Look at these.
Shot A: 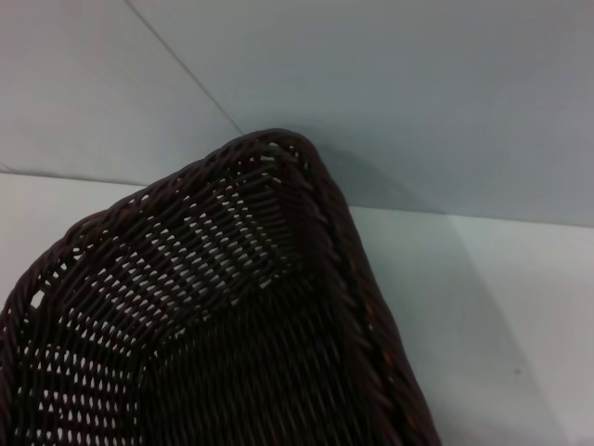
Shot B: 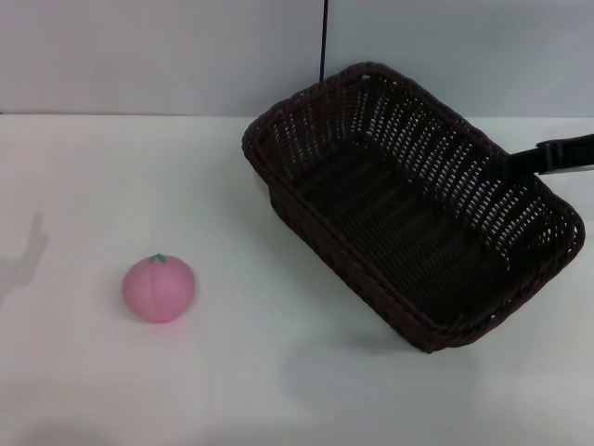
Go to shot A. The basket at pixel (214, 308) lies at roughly 39.0 cm from the camera.
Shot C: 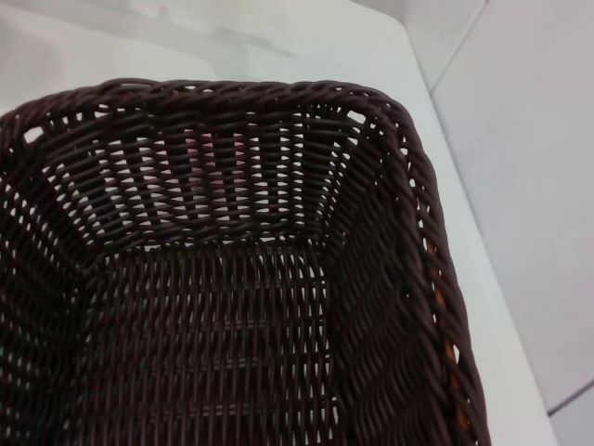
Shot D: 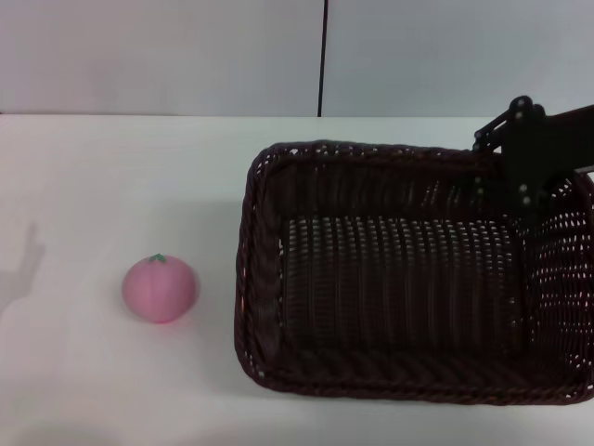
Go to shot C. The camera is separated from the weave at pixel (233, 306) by 38.3 cm.
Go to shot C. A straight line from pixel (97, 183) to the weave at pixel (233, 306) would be 11.9 cm long.
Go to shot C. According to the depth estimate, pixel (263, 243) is 42.4 cm from the camera.
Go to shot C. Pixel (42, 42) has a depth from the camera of 52.8 cm.
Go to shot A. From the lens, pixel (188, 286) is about 38.2 cm away.
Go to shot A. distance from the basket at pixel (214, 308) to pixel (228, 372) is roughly 5.0 cm
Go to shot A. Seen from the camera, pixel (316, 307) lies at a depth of 35.4 cm.
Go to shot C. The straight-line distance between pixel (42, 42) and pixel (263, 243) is 30.0 cm.
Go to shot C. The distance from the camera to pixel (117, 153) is 34.2 cm.
